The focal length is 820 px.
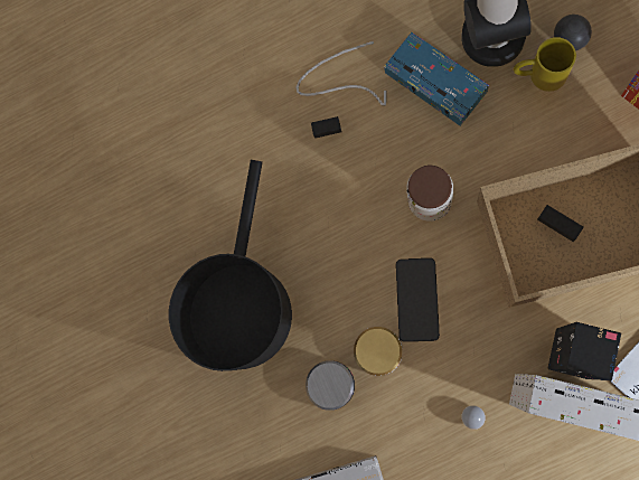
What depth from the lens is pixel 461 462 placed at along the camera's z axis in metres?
1.43

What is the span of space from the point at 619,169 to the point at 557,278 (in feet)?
0.74

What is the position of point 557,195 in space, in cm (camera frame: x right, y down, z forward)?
(43.0, -8.1, 147.1)

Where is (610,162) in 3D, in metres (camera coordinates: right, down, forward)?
(0.503, -0.134, 1.408)

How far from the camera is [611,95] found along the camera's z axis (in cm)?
148.9

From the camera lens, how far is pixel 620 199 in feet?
4.78

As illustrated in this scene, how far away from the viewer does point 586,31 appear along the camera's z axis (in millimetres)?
1454

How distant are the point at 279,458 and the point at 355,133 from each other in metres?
0.61

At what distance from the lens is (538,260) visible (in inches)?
57.42

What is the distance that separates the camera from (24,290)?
5.193 ft

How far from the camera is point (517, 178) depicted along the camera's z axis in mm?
1369

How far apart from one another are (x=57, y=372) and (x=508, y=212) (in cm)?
88.8

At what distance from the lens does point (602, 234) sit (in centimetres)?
145.1

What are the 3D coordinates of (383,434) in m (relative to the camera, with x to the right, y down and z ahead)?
(0.112, 0.341, 1.452)

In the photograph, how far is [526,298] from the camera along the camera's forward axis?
133.7 centimetres
